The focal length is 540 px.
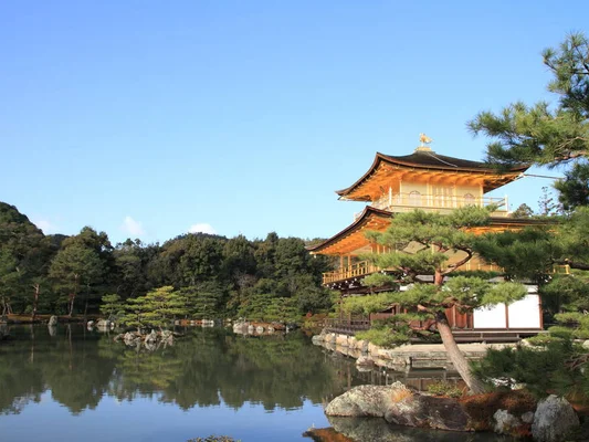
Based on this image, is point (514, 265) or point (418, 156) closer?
point (514, 265)

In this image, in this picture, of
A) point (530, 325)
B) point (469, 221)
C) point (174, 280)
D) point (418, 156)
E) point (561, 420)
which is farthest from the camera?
point (174, 280)

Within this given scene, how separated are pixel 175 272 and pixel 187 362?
2754 cm

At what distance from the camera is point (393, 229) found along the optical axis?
8.52 metres

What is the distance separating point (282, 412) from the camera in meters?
9.73

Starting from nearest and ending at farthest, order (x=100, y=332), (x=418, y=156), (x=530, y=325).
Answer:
(x=530, y=325)
(x=418, y=156)
(x=100, y=332)

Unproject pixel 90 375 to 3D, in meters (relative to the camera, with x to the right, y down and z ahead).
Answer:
(-5.30, 3.99, 13.85)

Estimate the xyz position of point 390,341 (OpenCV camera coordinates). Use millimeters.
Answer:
(1597, 2012, 8975)

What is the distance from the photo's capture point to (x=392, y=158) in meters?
18.6

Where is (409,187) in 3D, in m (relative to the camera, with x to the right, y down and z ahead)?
(4.13, -1.21, 19.43)

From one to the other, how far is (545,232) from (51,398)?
980cm

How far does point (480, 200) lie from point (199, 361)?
37.1 ft

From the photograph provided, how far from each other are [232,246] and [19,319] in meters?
17.5

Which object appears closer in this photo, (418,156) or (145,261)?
(418,156)

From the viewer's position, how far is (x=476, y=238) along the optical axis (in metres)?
7.03

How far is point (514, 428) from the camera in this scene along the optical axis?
7496 millimetres

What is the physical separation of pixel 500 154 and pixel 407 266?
361 cm

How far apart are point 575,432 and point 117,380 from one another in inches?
395

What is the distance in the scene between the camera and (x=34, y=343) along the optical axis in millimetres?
21522

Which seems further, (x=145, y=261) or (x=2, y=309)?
(x=145, y=261)

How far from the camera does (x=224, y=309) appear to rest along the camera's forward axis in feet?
135

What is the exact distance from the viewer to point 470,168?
18.6m

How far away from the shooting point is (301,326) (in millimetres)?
34669
